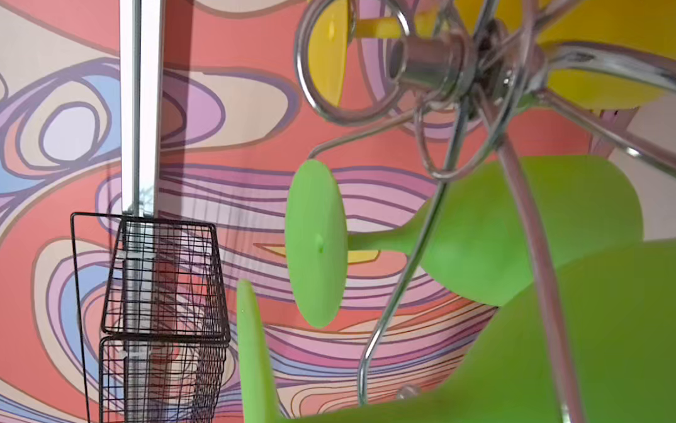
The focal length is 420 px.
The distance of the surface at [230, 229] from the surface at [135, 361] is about 18.5cm.
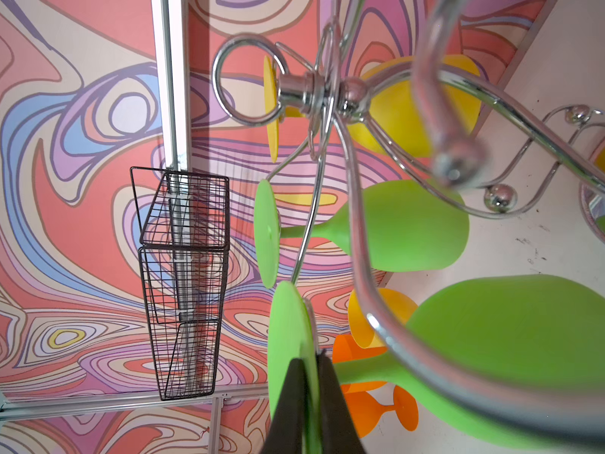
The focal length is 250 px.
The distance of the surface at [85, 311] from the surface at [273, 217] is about 66.4cm.
